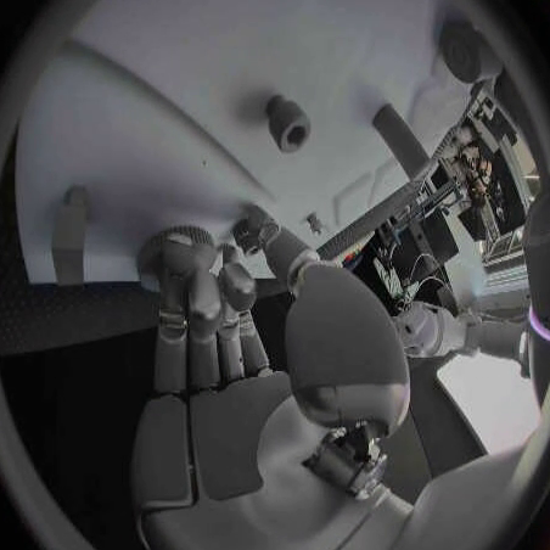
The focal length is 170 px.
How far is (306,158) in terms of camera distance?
8.3cm

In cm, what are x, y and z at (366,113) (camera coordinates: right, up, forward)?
(5.1, 7.2, 6.7)

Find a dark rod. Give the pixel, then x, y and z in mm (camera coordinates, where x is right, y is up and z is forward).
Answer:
(403, 139), at (70, 60, 62)

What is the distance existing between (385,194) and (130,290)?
379 millimetres

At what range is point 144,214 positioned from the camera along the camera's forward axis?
0.225ft

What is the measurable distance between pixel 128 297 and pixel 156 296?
3.4 cm

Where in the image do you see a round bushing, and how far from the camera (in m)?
[286, 123], 0.042 m

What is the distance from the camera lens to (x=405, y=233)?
3.233 feet

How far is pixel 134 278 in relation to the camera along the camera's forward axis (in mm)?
101

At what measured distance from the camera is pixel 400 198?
1.185 feet

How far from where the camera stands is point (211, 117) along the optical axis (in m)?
0.041

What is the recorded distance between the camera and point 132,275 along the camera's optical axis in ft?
0.321

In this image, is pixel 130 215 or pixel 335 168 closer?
pixel 130 215

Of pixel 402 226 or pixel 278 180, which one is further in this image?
pixel 402 226

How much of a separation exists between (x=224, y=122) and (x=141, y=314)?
0.690ft

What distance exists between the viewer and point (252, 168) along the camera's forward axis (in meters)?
0.070

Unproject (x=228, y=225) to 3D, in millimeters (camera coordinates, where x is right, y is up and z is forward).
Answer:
(-36, 30, 121)

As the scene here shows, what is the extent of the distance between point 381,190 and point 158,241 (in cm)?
28.7

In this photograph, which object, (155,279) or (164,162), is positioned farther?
(155,279)
